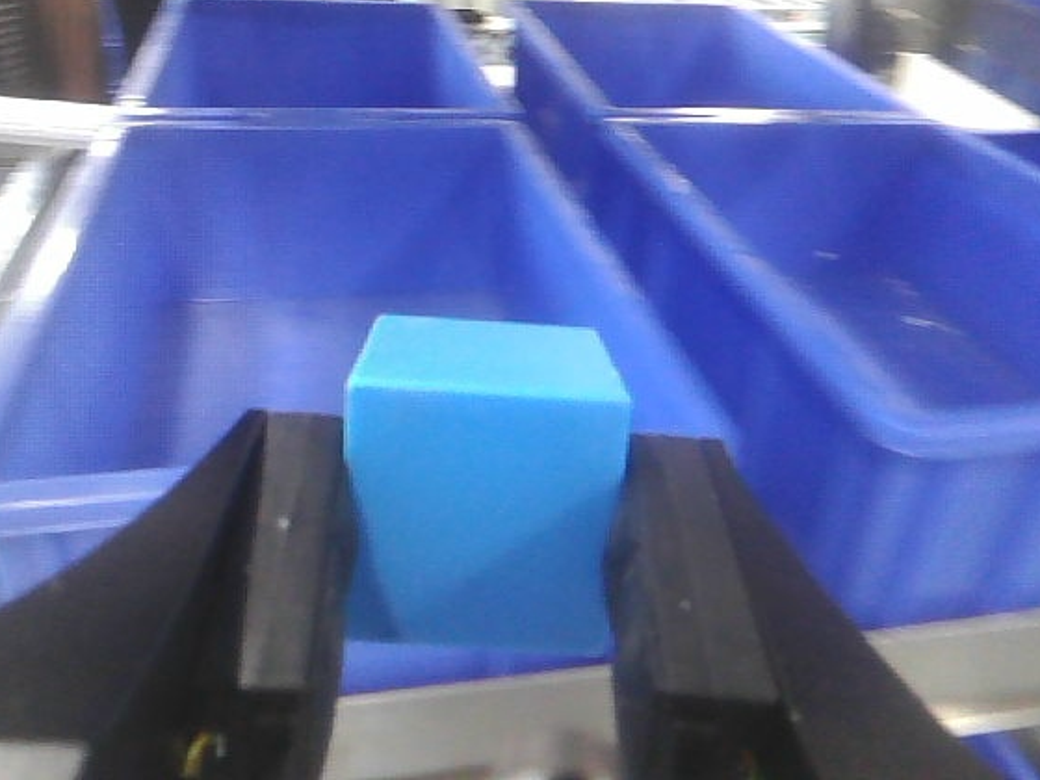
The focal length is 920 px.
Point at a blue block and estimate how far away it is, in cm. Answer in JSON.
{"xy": [485, 467], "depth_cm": 11.2}
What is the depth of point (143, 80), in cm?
83.8
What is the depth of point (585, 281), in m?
0.591
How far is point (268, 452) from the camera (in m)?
0.107
